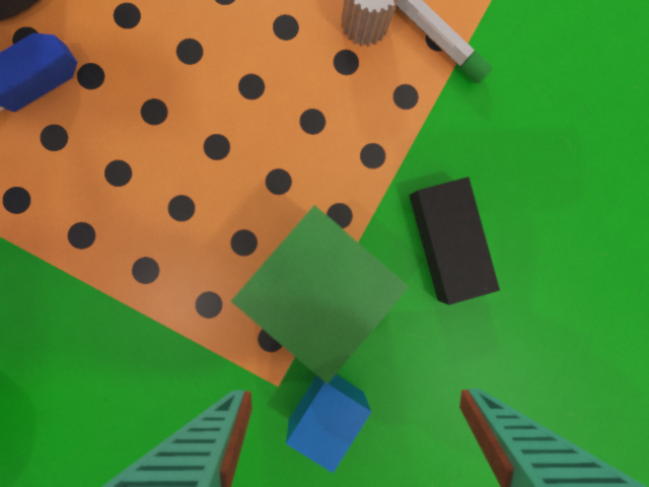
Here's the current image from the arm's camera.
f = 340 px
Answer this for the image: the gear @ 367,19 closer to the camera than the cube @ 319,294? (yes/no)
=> no
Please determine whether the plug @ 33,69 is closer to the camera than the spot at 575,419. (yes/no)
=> yes
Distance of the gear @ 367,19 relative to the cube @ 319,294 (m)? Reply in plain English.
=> It's about 0.114 m.
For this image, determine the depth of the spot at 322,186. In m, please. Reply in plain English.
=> About 0.158 m from the camera.
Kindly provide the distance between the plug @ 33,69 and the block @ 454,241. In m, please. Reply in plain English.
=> That's roughly 0.188 m.
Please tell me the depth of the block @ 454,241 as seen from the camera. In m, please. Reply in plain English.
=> It's about 0.147 m away.
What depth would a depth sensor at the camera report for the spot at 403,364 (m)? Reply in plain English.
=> Its depth is about 0.158 m.
